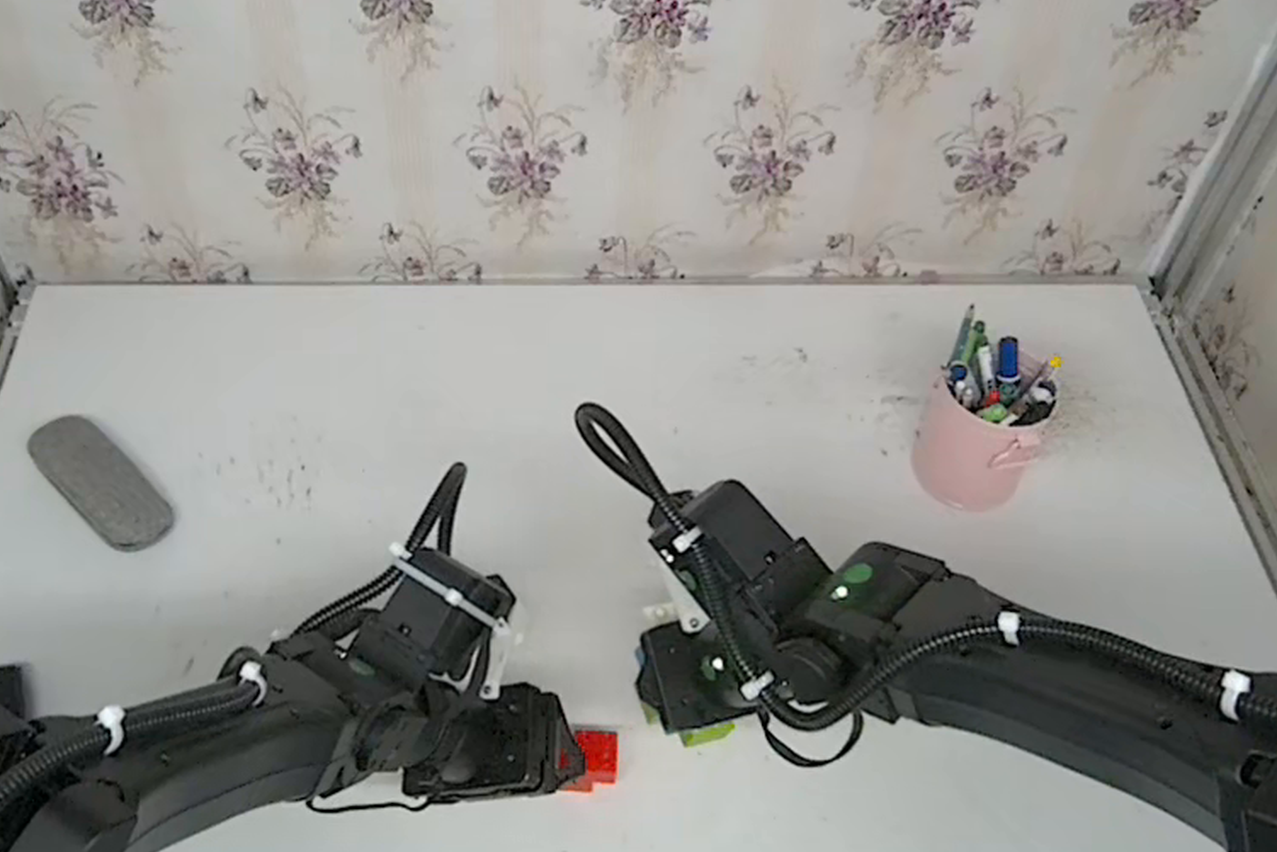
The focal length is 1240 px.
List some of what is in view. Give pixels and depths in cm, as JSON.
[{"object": "grey oval eraser", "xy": [72, 451], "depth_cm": 105.4}, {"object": "pink pen cup", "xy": [963, 460], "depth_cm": 99.5}]
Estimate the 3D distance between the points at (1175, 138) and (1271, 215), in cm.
11.1
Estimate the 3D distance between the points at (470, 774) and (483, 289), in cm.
58.8
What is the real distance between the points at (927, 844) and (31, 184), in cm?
95.2
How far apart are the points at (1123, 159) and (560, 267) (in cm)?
54.3
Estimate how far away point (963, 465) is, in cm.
99.9
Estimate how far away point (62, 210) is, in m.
1.181
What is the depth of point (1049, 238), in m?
1.241
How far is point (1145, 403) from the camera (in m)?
1.139
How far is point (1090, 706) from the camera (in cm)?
52.0
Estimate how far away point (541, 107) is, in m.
1.124
